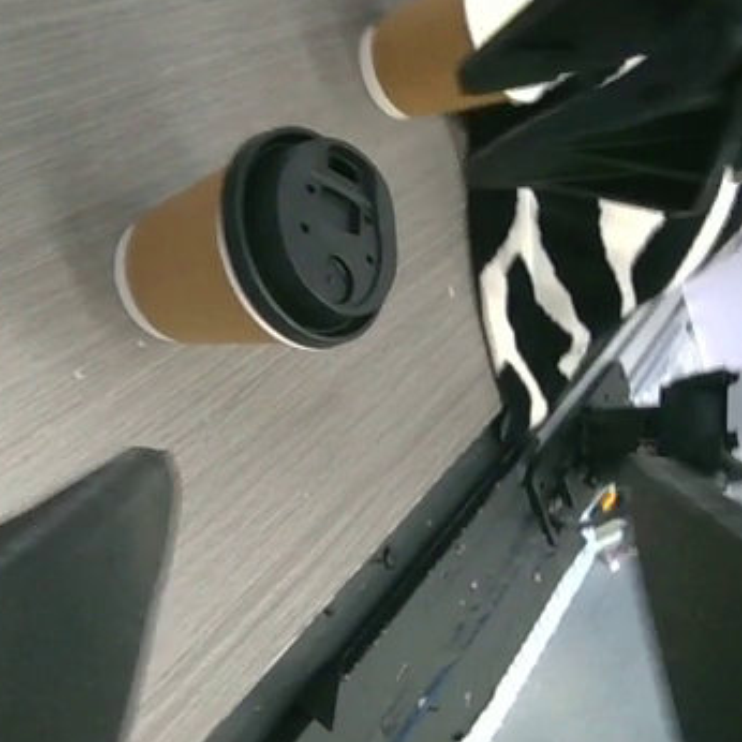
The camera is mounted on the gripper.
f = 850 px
Is the cup near x=273, y=254 sitting left or right of the fingertips? Use a full sentence.
The side of the gripper that the cup near x=273, y=254 is on is the left.

If I wanted my jaws lined up with the black lid near x=307, y=200, how far would I slide sideways? Use millimetres. Use a full sentence.
The left/right gap between the gripper fingers and the black lid near x=307, y=200 measures 36 mm to the left.

Along the gripper's pointing direction, how far is the fingertip plane from the cup near x=273, y=254? Use millimetres. Use a full sentence.
Ignoring sideways offset, the cup near x=273, y=254 is ahead of the fingertips along the gripper's axis by 146 mm.

